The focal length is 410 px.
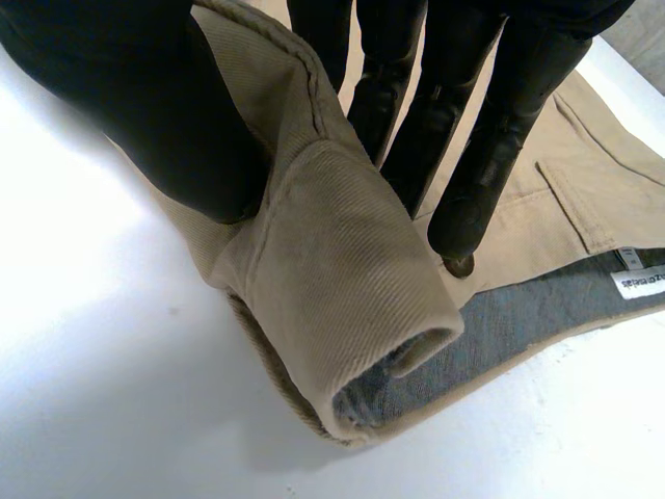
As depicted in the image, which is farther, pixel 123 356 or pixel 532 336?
pixel 532 336

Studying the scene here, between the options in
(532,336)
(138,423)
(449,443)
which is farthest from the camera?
(532,336)

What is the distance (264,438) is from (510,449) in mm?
93

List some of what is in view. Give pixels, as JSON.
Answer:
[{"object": "small white label", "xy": [641, 284]}]

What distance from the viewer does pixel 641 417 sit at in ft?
0.62

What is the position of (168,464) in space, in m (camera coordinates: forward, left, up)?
(0.111, 0.044, -0.060)

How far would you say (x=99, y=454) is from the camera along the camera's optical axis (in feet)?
0.35

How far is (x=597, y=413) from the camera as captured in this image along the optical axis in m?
0.18

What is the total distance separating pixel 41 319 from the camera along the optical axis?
120mm

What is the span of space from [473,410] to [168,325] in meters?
0.11

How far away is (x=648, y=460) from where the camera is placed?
17.6cm

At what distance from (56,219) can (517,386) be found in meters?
0.19

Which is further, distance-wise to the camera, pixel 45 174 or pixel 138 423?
pixel 45 174

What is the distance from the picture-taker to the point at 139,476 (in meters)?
0.11

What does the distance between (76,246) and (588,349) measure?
227 millimetres

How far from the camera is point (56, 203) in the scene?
14.0 cm

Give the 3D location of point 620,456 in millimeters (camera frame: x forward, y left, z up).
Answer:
(170, -123, -88)

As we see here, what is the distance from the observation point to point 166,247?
0.14m
